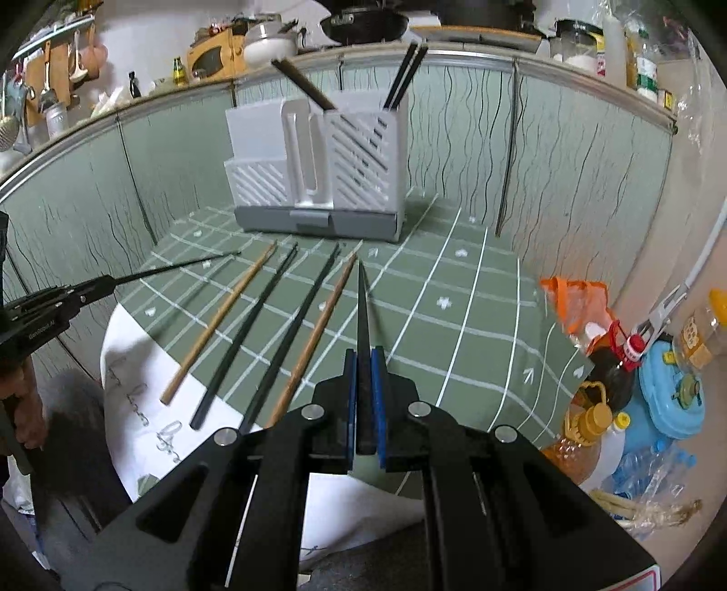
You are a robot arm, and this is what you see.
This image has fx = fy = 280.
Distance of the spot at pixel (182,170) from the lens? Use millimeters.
Maybe 711 millimeters.
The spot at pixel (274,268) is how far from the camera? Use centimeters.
Somewhere near 31.4 centimeters.
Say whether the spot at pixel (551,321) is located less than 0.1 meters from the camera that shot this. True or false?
False.
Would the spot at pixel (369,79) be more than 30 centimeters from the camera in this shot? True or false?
True.
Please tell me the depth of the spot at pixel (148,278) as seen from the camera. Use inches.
Somewhere near 12.5 inches.
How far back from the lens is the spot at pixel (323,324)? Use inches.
The depth is 9.7 inches.
